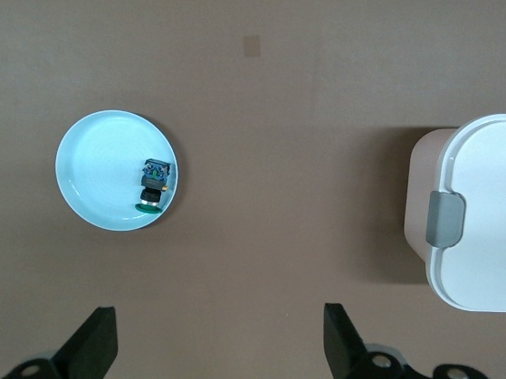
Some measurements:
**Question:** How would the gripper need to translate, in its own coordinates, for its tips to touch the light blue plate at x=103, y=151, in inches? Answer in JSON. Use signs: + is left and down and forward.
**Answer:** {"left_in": 8.2, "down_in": -2.8, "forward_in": 15.0}

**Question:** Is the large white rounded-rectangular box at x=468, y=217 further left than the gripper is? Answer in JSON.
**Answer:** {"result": false}

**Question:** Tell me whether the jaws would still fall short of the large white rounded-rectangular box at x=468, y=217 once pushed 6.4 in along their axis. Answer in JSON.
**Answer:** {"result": true}

